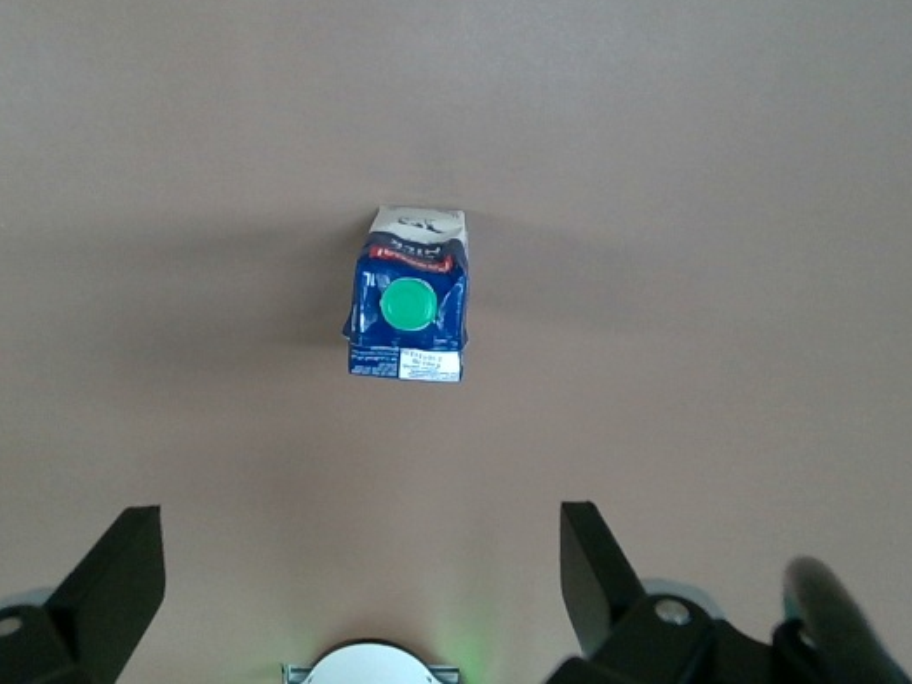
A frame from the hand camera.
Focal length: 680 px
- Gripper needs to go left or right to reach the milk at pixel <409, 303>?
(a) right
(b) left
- (a)
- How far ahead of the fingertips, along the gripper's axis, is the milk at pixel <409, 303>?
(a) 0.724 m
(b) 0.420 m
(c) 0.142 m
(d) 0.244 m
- (d)
